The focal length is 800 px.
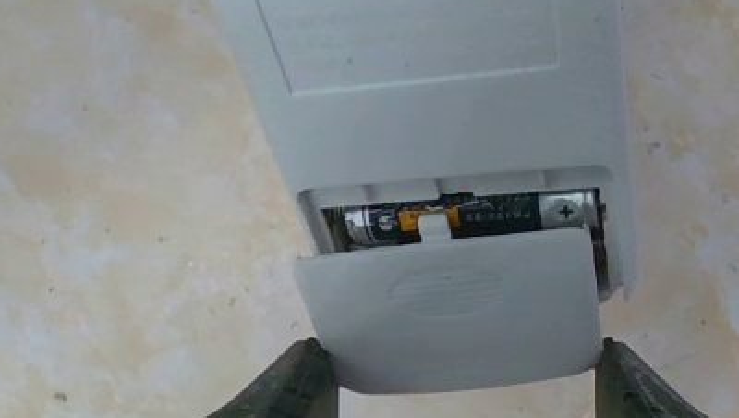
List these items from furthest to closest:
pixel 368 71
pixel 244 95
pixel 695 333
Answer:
pixel 244 95 → pixel 695 333 → pixel 368 71

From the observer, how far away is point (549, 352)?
132 mm

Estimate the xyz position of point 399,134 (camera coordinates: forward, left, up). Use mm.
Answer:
(115, -5, 11)

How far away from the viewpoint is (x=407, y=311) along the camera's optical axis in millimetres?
132

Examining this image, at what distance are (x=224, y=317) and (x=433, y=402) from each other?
75mm

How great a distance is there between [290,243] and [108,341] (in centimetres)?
7.1

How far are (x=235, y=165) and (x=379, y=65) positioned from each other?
0.547ft

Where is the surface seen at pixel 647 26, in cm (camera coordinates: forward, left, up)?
(24.3, -8.7, 5.7)

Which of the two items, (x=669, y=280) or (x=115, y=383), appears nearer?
(x=669, y=280)

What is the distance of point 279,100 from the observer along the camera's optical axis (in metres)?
0.115

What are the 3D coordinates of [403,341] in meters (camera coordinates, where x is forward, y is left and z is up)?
(0.136, -0.006, -0.023)

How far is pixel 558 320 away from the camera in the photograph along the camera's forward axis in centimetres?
12.8

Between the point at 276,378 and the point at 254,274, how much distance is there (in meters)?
0.151

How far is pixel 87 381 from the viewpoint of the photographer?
0.283 m

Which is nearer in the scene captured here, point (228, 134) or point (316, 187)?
point (316, 187)

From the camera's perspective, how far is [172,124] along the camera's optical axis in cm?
27.3

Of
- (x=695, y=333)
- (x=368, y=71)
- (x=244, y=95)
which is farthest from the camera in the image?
(x=244, y=95)

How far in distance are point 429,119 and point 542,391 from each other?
0.547 feet

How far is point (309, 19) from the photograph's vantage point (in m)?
0.107

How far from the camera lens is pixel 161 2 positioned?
0.890 feet

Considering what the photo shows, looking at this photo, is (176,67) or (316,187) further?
(176,67)

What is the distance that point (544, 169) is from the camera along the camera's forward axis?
0.376ft

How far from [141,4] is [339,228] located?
171 millimetres
